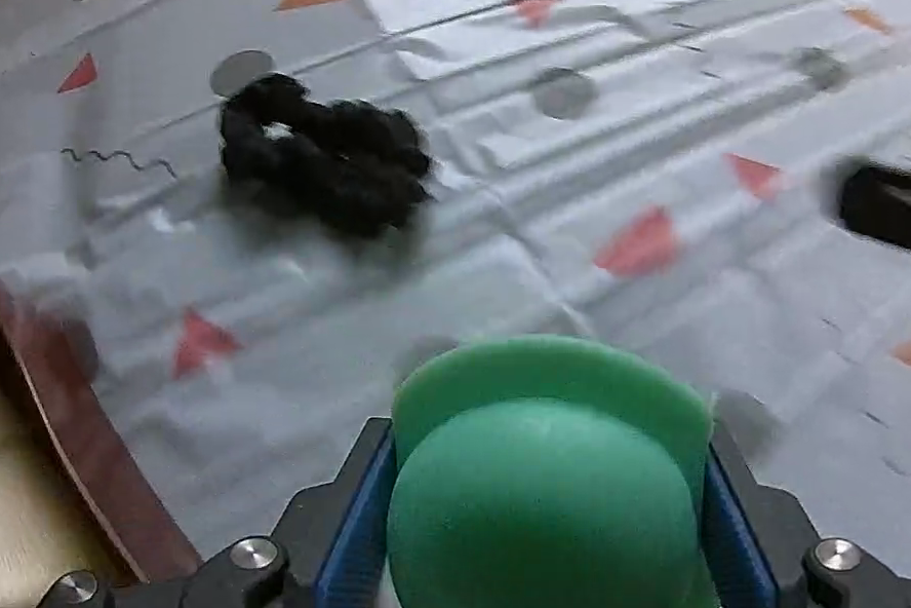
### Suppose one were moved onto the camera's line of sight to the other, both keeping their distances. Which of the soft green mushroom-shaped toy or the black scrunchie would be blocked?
The black scrunchie

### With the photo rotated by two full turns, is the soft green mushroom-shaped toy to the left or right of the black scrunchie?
Right

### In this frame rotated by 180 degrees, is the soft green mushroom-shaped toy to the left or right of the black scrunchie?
Left

